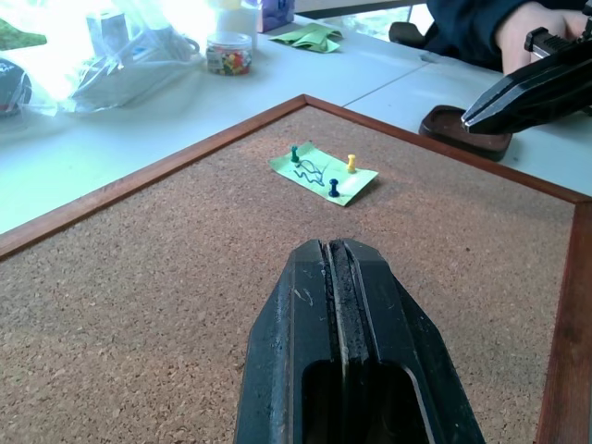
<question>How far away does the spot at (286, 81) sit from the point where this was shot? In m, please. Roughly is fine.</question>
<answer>0.45 m</answer>
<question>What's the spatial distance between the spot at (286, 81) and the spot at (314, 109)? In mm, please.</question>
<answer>90 mm</answer>
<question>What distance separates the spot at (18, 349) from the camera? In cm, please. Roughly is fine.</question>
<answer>16 cm</answer>
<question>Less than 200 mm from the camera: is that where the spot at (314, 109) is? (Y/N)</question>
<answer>N</answer>
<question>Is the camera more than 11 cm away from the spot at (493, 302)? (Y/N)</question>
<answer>Y</answer>
